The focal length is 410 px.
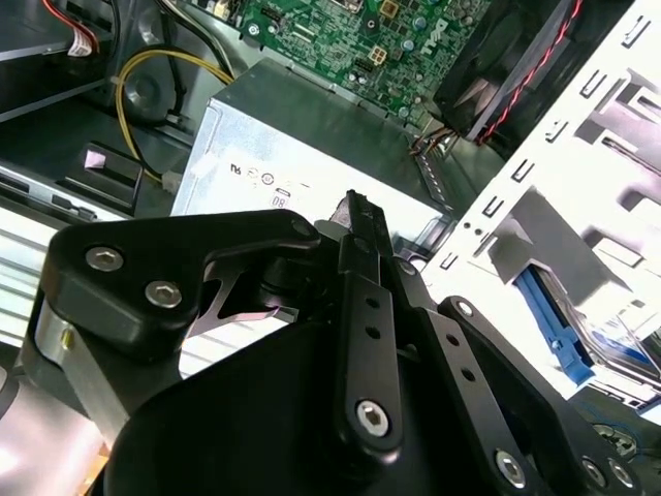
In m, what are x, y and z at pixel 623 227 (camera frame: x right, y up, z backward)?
(0.279, 0.016, -0.384)

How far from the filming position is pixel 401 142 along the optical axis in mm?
307

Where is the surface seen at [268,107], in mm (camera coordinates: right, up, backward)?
(-33, 74, -222)

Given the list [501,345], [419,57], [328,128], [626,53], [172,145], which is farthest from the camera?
[172,145]

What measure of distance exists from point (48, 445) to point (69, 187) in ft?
1.020

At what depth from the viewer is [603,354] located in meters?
0.294

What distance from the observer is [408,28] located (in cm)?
29.8

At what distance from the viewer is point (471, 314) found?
0.119 meters

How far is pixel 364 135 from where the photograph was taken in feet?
0.888

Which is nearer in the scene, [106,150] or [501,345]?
[501,345]

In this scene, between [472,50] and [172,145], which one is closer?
[472,50]

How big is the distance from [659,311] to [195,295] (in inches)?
21.42

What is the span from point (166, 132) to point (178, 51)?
0.276ft

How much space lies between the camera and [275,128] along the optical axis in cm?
20.1

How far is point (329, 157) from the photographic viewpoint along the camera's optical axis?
8.18 inches

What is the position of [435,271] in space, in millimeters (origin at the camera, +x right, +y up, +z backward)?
(58, -15, -226)

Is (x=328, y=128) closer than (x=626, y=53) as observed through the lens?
No

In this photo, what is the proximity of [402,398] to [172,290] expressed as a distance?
1.94 inches

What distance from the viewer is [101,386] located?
0.070 metres

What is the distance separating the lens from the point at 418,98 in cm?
31.7

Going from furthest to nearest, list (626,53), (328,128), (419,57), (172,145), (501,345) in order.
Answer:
(172,145)
(419,57)
(328,128)
(626,53)
(501,345)

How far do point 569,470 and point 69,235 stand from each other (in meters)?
0.106

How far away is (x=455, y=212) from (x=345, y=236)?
125mm
